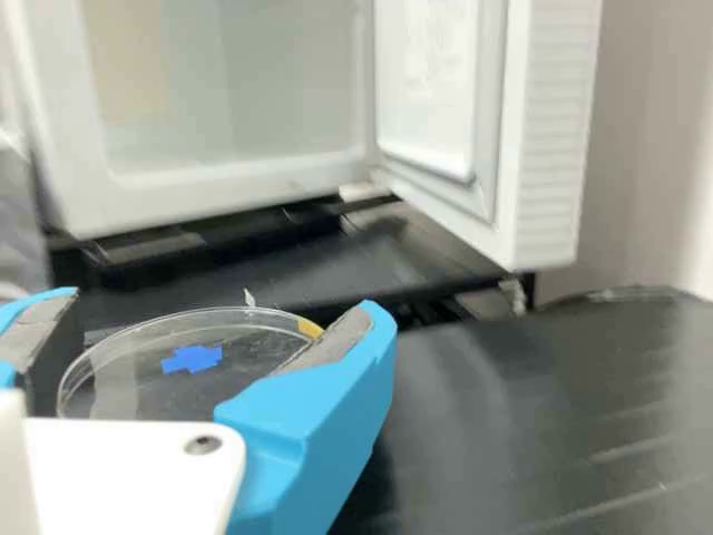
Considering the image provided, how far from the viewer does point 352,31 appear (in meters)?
0.506

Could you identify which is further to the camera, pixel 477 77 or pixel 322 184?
pixel 322 184

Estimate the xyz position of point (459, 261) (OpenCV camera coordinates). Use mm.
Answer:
(75, -4, 368)

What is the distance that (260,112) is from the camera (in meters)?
0.492

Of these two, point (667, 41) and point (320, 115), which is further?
point (320, 115)

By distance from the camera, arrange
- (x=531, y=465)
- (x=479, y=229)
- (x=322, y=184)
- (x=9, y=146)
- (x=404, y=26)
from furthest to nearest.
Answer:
1. (x=322, y=184)
2. (x=404, y=26)
3. (x=9, y=146)
4. (x=479, y=229)
5. (x=531, y=465)

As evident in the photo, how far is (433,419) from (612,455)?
2.28 inches

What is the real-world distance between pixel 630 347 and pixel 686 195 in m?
0.118

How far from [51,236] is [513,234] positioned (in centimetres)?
31.9

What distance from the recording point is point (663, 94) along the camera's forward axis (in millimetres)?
288

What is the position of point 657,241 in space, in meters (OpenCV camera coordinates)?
(0.184, -0.016, 0.305)

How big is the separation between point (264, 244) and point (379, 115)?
0.184 meters

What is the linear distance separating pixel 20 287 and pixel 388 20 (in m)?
0.361

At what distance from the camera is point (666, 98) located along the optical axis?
0.286m

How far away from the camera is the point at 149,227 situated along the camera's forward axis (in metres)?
0.392

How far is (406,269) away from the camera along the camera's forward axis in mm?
360

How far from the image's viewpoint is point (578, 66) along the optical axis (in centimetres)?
21.6

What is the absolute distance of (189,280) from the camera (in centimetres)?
36.4

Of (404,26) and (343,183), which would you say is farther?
(343,183)

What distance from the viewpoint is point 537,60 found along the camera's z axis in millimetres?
212

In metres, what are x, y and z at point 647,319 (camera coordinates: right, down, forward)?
(0.144, 0.026, 0.247)

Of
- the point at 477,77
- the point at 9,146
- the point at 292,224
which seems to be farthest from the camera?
the point at 292,224

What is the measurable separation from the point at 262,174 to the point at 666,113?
0.314 metres
